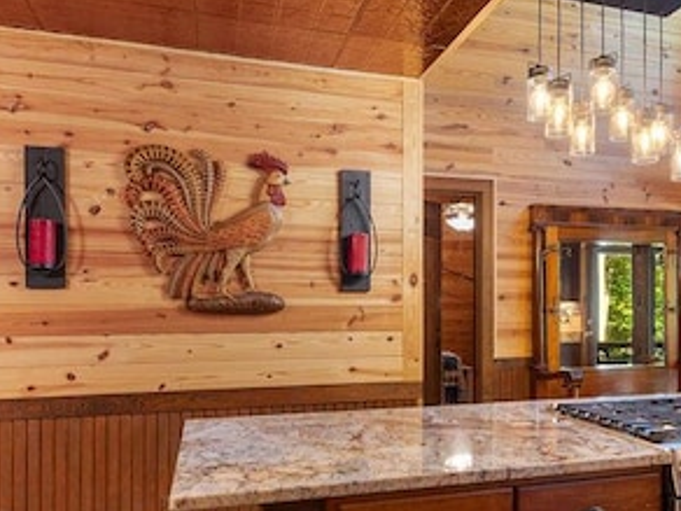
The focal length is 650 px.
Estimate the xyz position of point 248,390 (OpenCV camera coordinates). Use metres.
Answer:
(-0.44, 0.69, 3.35)

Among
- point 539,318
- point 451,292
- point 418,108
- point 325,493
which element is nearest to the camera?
point 325,493

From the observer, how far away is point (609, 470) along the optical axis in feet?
5.11

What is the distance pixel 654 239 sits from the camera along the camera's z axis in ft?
16.7

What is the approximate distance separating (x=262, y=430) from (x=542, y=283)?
3.34 meters

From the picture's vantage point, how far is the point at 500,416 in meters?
2.19

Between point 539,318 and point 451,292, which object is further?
point 451,292

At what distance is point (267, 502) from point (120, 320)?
210cm

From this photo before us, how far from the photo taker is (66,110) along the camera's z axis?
10.9 feet

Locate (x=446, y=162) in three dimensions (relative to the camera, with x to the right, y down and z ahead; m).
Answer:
(0.82, -0.68, 4.91)

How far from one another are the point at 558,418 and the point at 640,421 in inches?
11.5

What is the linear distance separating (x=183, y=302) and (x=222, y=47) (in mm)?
1241

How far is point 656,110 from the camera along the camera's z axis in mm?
2749

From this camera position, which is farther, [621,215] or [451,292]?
[451,292]

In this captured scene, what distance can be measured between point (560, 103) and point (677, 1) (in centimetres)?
227

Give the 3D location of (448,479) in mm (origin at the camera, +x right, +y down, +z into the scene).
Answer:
(257, 524, 1457)

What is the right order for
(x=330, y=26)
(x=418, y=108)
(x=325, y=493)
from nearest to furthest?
(x=325, y=493) → (x=330, y=26) → (x=418, y=108)

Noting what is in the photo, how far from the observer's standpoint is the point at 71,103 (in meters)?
3.32

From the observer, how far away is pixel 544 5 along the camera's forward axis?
5.27 metres

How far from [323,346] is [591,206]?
9.15 ft

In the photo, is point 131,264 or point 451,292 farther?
point 451,292

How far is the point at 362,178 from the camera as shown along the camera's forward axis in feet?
11.6

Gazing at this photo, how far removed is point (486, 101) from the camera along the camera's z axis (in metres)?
5.03
